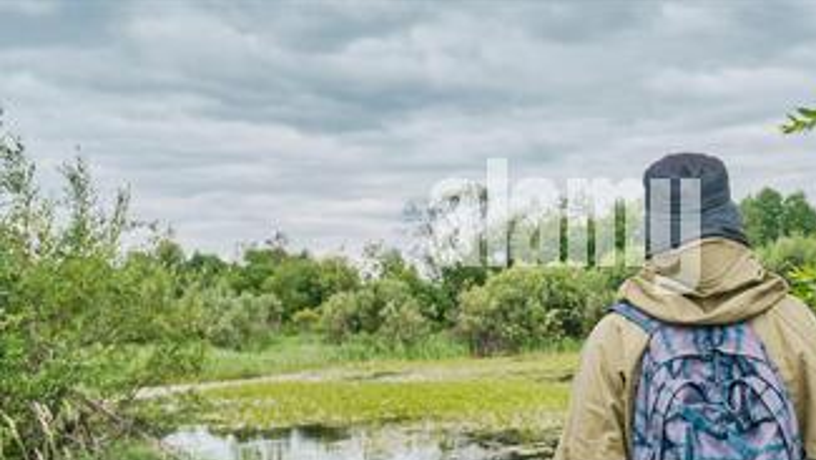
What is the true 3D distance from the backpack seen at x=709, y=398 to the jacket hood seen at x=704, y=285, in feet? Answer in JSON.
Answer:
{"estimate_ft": 0.7}
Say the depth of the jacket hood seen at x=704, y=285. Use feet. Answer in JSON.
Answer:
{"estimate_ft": 12.7}
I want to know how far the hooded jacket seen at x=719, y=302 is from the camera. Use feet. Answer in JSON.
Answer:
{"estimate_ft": 12.8}
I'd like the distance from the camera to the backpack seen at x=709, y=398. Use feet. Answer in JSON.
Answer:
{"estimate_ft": 12.7}
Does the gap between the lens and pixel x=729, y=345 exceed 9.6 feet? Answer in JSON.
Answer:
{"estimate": true}
